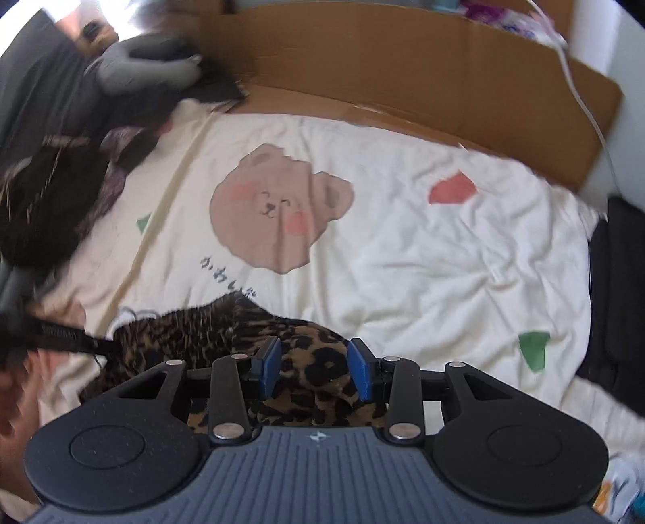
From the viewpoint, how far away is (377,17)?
36.0cm

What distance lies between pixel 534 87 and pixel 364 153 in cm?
29.1

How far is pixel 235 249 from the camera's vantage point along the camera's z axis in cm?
36.9

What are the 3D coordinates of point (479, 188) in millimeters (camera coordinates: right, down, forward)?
(221, -117, 363)

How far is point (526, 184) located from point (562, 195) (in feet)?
0.246

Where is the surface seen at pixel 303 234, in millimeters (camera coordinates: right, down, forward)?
(-20, -46, 363)

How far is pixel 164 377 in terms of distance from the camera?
0.268 ft

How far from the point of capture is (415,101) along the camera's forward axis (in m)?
0.456

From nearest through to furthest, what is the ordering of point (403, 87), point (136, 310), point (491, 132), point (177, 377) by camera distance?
point (177, 377) → point (136, 310) → point (491, 132) → point (403, 87)

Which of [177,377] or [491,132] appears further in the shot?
[491,132]

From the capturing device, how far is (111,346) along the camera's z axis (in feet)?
0.775

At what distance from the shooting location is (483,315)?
28.3cm

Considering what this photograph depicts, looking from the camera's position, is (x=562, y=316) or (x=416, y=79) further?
(x=416, y=79)

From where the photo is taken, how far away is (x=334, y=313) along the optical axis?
30.7 centimetres

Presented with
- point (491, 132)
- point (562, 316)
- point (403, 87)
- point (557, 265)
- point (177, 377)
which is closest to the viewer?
point (177, 377)

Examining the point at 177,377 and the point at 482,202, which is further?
the point at 482,202

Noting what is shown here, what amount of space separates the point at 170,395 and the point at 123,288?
1.249 feet

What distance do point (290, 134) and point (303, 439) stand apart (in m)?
0.500

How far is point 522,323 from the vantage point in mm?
267

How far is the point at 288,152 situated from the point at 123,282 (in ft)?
1.043

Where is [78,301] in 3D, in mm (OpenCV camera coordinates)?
(-377, 45, 357)

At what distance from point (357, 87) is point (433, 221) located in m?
0.344

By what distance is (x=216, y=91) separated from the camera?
58.6 centimetres
